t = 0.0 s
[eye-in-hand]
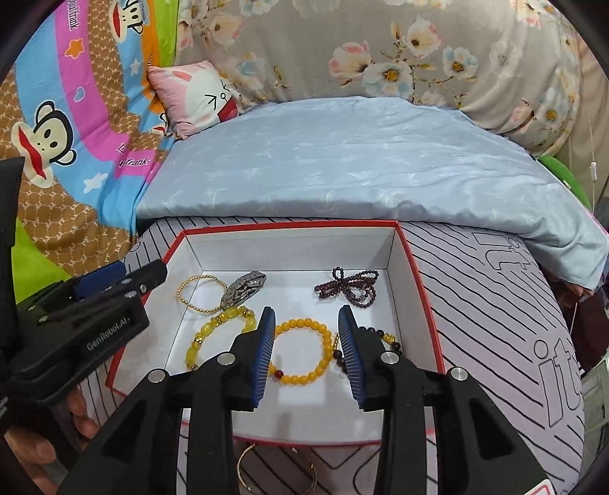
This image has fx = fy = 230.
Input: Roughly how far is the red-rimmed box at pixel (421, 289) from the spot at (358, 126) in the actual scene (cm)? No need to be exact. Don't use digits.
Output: fifty-nine centimetres
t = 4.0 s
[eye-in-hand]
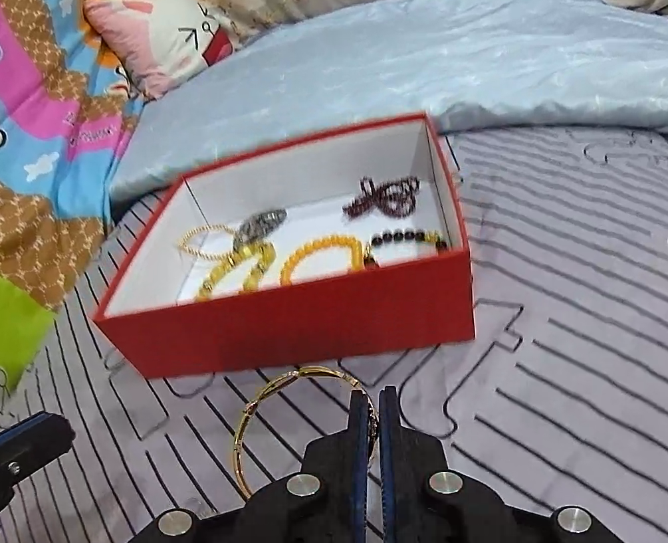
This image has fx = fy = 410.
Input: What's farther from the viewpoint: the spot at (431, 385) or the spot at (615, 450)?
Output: the spot at (431, 385)
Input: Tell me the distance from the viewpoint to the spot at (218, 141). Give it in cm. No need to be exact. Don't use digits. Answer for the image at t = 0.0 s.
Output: fifty-seven centimetres
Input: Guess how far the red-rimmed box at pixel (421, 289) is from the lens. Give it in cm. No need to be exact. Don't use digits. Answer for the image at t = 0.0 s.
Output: sixteen centimetres
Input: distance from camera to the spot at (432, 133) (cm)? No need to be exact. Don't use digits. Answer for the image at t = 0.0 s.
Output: fifty-seven centimetres
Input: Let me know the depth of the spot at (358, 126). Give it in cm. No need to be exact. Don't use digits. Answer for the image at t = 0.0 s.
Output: fifty-nine centimetres
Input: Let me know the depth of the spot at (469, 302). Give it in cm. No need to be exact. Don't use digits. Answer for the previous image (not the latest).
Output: twenty-one centimetres
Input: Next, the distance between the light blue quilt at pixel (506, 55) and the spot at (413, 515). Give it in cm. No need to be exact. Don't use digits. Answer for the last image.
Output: sixty centimetres
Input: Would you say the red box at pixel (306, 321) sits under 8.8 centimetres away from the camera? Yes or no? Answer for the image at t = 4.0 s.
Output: no
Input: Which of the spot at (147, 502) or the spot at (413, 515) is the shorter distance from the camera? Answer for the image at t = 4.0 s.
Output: the spot at (413, 515)
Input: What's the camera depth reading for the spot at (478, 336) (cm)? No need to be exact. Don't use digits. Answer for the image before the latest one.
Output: eighteen centimetres
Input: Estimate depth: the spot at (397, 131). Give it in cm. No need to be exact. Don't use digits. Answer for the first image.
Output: fifty-six centimetres
